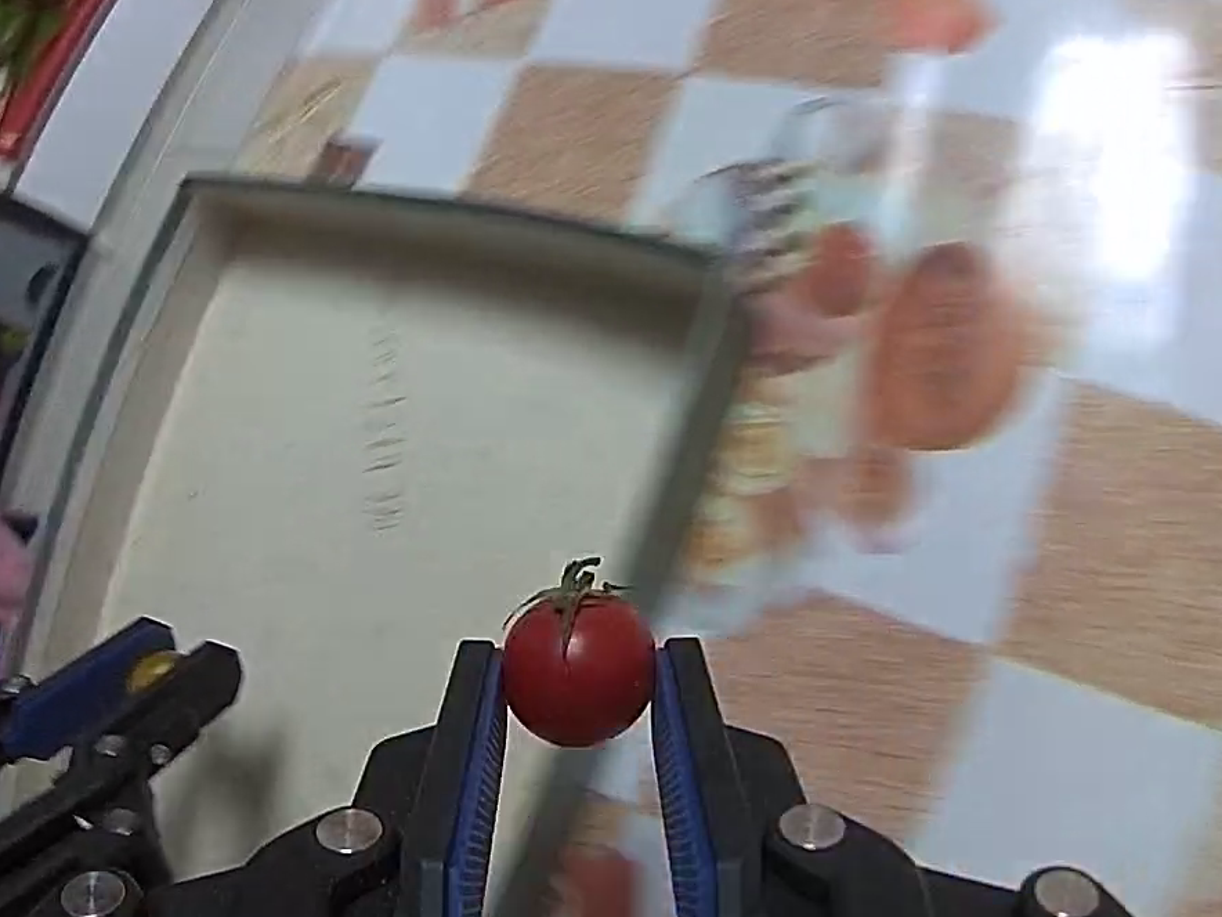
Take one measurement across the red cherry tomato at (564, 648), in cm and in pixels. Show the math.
Physical size ≈ 2.2 cm
Edge pixels: (528, 602), (625, 726)
Size in the image = √((625 - 528)² + (726 - 602)²) = 157 px
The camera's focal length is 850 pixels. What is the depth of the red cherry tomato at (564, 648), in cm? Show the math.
Depth = focal length · physical size / size in the image = 850 · 2.2 / 157 = 11.9 cm
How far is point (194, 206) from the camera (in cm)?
27.6
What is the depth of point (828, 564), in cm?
19.0
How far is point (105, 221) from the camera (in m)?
1.345
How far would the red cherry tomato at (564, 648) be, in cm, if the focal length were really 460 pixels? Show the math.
Depth = focal length · physical size / size in the image = 460 · 2.2 / 157 = 6.4 cm
